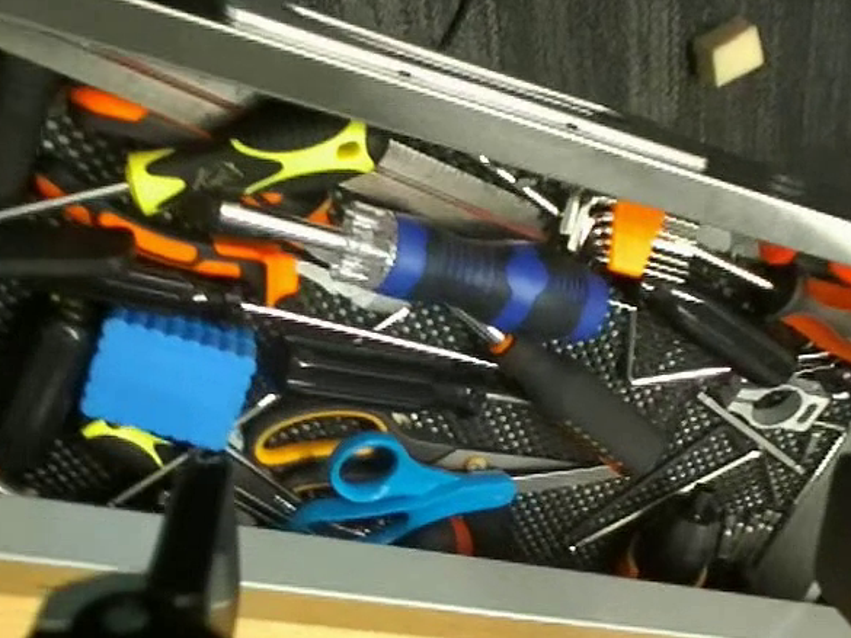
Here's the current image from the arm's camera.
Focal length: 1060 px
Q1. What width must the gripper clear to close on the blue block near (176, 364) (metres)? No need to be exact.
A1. 0.06

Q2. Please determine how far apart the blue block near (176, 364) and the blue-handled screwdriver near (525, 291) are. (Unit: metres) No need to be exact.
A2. 0.15

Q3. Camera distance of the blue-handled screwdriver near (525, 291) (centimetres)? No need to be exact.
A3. 45

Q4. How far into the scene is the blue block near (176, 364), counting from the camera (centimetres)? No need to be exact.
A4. 43

